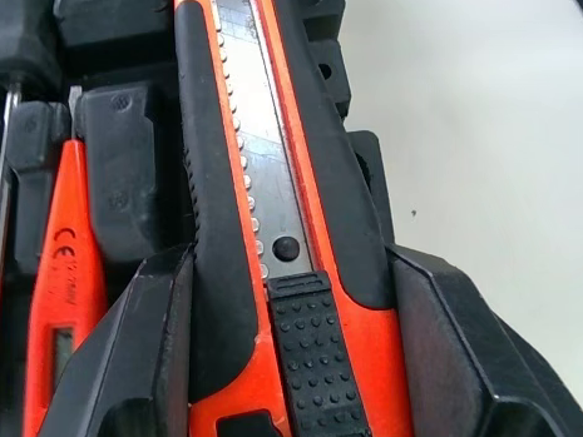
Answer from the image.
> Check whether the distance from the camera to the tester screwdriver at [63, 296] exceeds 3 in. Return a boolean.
true
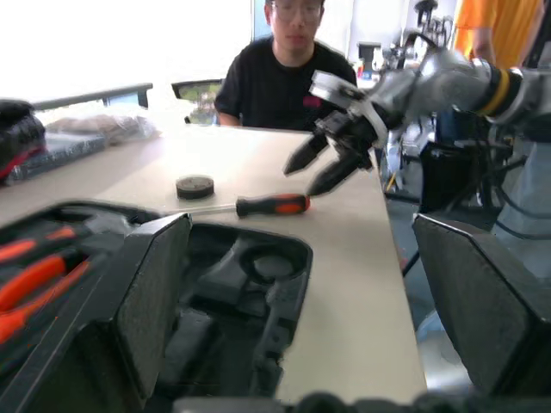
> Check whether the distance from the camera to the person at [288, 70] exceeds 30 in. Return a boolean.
true
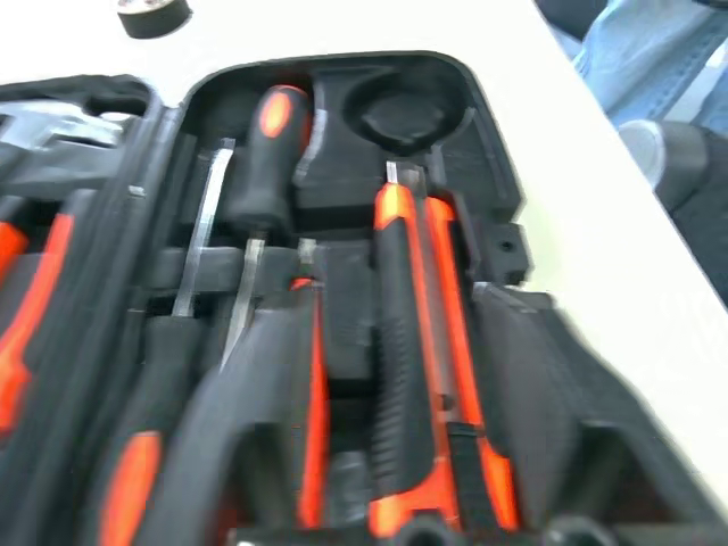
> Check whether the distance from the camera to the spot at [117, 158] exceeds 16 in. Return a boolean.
false
